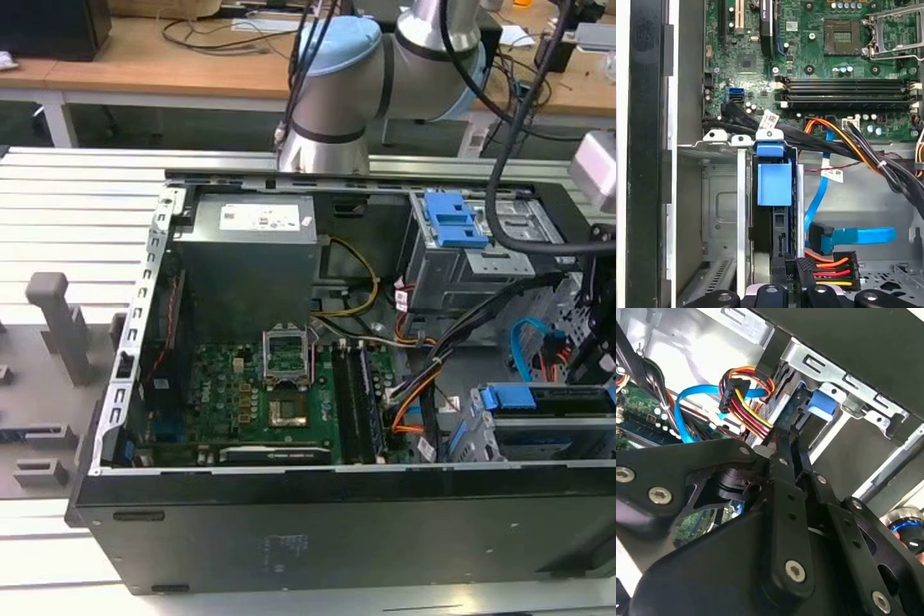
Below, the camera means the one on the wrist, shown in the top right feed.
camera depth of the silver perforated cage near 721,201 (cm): 33
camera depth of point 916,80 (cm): 32
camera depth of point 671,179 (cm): 17
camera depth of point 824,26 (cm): 33
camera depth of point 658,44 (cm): 17
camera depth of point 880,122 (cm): 31
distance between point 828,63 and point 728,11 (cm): 13
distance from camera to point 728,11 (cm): 33
